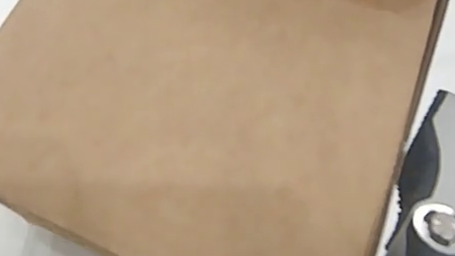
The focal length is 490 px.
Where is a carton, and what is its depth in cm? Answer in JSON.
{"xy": [194, 104], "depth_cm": 9.3}
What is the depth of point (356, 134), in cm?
9.4
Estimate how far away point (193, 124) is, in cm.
9.1
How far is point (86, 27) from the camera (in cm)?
9.9
